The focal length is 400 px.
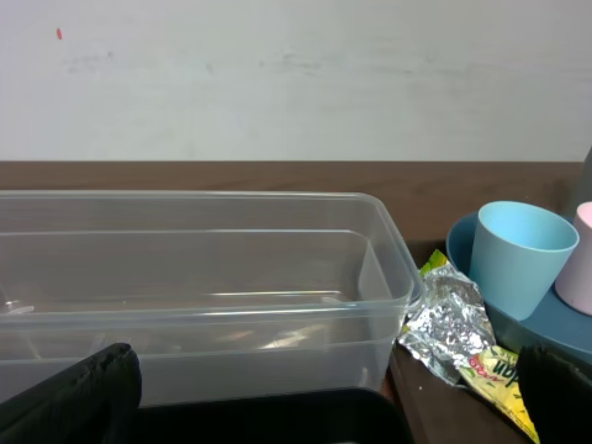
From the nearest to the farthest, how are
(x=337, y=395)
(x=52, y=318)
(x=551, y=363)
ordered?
(x=551, y=363), (x=52, y=318), (x=337, y=395)

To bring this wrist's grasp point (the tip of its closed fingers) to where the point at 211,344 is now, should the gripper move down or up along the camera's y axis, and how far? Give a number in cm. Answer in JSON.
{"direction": "down", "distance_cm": 3.2}

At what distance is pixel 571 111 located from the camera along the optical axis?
0.621m

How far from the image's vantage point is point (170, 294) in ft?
1.153

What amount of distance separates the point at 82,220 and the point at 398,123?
45.6cm

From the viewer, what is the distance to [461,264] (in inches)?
13.69

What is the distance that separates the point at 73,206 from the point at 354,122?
1.341ft

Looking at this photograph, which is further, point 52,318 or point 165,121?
point 165,121

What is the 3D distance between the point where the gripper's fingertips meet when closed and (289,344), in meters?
0.137

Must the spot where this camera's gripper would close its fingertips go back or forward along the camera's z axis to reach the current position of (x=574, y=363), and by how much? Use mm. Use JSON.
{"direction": "back", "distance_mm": 23}

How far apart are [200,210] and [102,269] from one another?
0.317ft

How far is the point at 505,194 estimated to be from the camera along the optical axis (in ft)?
1.799

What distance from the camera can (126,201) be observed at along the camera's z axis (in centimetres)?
30.5

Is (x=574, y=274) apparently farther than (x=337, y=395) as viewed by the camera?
Yes

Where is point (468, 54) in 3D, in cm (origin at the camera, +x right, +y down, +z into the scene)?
(25.0, -24.3, 56.1)

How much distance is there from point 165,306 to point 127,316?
146 mm

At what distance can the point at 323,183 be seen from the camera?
558 millimetres

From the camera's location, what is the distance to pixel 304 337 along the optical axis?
0.223 metres

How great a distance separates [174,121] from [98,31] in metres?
0.135

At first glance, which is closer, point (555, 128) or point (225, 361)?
point (225, 361)

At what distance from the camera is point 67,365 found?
0.219 m

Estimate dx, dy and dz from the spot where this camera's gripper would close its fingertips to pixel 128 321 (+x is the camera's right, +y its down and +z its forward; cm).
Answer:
(-8.7, 1.4, 10.5)

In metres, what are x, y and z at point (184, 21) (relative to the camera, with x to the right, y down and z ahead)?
(-0.138, -0.249, 0.507)

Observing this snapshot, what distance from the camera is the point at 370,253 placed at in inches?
12.24

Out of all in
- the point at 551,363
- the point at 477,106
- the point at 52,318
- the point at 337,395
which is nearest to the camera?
the point at 551,363

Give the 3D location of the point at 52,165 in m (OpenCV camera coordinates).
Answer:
(-0.335, -0.078, 0.578)

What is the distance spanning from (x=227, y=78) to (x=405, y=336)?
41.1 cm
